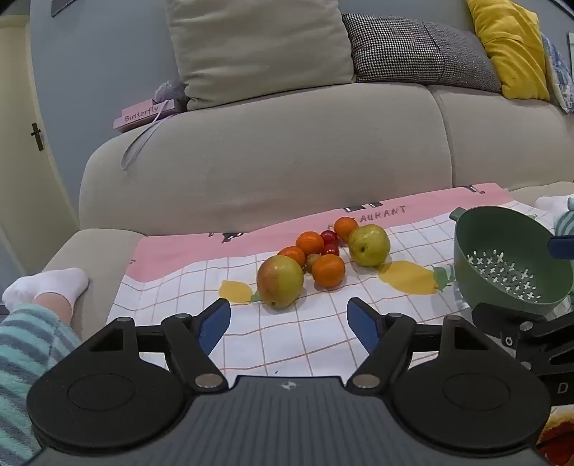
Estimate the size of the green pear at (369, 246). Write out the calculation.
True size ≈ 5.9 cm
Edge pixels: (365, 225), (374, 266)
Size in pixels = √((374 − 365)² + (266 − 225)²) = 42 px
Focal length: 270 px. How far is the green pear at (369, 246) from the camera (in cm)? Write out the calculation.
Depth = focal length × true size ÷ size in pixels = 270 × 5.9 ÷ 42 = 37.9 cm
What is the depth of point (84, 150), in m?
0.654
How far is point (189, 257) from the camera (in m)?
0.482
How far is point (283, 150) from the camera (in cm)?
53.5
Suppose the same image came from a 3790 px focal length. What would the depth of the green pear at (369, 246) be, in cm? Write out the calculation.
Depth = focal length × true size ÷ size in pixels = 3790 × 5.9 ÷ 42 = 532.4 cm
